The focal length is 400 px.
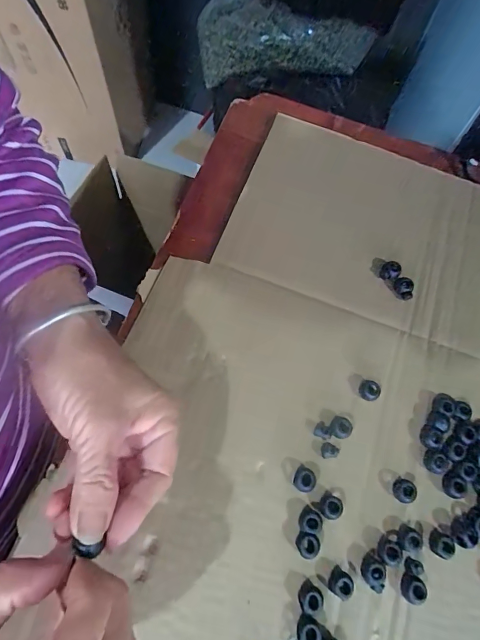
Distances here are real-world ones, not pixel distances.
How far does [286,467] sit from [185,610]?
0.107 m

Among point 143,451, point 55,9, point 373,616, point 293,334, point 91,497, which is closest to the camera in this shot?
point 91,497

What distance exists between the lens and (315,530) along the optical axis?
10.30 inches

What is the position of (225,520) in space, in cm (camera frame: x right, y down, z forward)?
(-1.0, 13.5, 27.1)

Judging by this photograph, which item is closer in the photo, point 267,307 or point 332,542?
point 332,542

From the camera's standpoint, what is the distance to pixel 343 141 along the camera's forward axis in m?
0.411

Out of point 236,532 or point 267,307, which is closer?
point 236,532

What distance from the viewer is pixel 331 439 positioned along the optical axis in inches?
11.57

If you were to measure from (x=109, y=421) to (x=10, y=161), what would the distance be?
0.185 metres

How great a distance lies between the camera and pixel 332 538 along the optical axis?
0.270 m

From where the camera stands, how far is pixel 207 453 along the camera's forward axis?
284mm

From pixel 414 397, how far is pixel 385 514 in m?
0.090

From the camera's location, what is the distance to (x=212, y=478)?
0.919 ft

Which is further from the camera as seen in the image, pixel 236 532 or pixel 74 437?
pixel 236 532

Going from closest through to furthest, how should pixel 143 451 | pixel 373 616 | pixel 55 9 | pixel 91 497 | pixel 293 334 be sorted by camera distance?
pixel 91 497
pixel 143 451
pixel 373 616
pixel 293 334
pixel 55 9

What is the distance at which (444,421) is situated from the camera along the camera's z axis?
0.976 ft

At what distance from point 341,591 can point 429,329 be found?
0.208 m

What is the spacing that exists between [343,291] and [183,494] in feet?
0.679

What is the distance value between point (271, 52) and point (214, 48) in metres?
0.116

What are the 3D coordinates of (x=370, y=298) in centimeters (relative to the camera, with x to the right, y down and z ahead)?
(11.2, -1.8, 34.5)

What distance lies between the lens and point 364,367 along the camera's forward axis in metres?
0.319

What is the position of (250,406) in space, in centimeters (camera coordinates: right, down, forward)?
(0.8, 6.5, 30.1)

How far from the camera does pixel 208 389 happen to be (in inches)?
11.91
